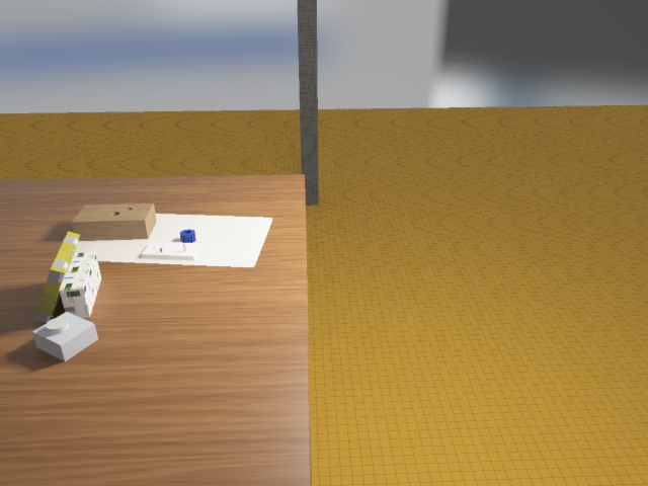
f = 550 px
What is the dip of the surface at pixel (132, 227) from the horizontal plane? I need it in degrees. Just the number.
90

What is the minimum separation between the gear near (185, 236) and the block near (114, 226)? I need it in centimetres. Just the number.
6.9

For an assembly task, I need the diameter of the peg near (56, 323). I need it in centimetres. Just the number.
2.9

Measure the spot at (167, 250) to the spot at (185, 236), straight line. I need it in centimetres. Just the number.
5.1

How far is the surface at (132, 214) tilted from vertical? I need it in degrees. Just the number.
88

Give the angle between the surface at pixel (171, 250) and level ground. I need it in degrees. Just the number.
2

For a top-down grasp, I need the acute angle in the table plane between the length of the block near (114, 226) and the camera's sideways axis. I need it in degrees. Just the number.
3

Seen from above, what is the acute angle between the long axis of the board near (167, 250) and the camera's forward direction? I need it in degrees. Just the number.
85

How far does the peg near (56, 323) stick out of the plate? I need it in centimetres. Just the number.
1.0

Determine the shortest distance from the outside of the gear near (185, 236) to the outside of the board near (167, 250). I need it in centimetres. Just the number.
1.0

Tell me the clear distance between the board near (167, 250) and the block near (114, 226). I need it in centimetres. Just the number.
3.1

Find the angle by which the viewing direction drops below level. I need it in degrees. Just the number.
28

